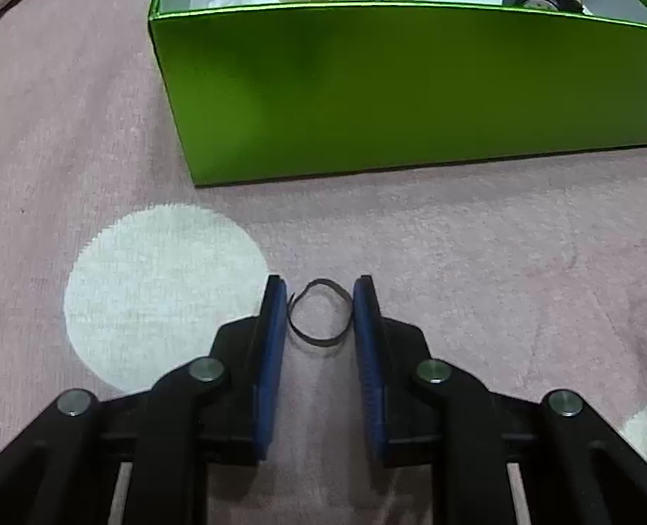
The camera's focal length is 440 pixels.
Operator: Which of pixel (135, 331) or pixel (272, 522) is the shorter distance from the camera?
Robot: Pixel (272, 522) is closer.
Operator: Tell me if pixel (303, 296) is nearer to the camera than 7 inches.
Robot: Yep.
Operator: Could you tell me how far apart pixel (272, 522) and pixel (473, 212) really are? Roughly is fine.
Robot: The distance is about 5 inches.
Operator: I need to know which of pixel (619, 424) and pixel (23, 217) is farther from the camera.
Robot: Pixel (23, 217).
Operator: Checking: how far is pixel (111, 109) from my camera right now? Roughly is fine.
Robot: 7 inches from the camera.
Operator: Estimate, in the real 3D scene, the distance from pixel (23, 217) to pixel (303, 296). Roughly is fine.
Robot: That's roughly 5 inches.
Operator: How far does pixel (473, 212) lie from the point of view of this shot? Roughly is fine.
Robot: I'd estimate 6 inches.
